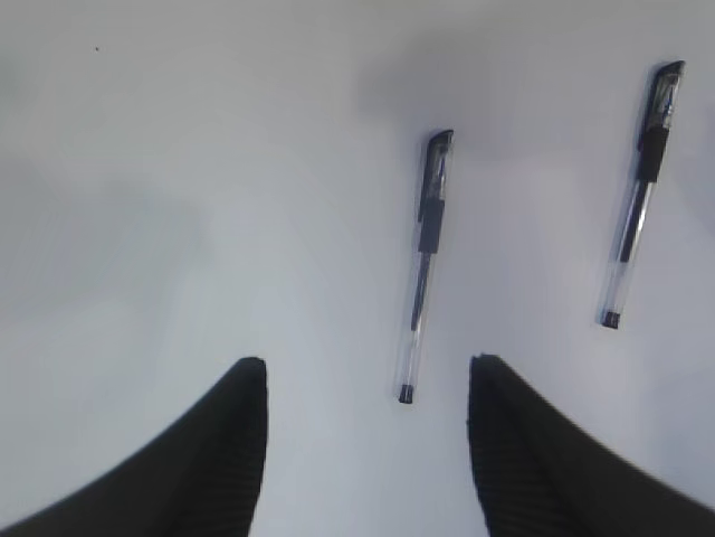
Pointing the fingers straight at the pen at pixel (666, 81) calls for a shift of 0.164 m right and 0.050 m up.
